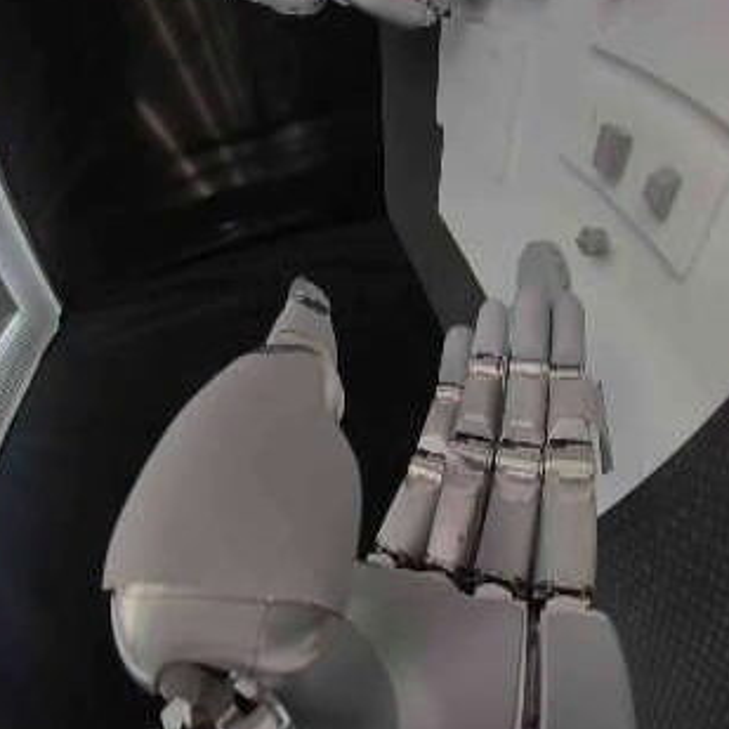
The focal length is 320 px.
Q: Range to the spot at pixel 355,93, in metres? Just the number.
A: 1.04
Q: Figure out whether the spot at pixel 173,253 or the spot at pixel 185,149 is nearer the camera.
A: spot at pixel 185,149
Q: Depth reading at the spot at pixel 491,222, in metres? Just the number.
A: 0.32
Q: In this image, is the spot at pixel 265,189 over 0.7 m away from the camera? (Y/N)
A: Y.
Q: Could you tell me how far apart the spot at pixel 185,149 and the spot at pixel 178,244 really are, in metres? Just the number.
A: 0.38
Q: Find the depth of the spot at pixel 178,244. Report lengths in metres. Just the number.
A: 1.31
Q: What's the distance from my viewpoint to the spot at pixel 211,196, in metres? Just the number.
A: 1.21
